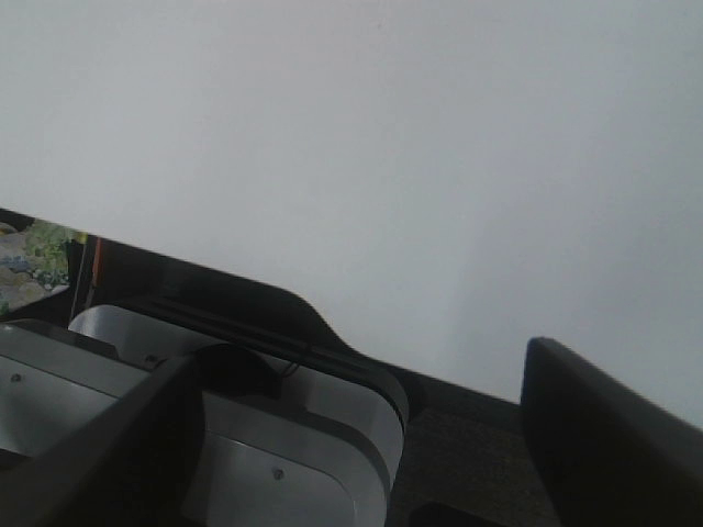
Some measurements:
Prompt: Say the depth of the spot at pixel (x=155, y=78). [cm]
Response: roughly 34.8 centimeters

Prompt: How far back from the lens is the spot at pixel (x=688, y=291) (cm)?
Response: roughly 28.6 centimeters

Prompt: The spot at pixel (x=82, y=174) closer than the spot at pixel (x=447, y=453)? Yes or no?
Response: yes

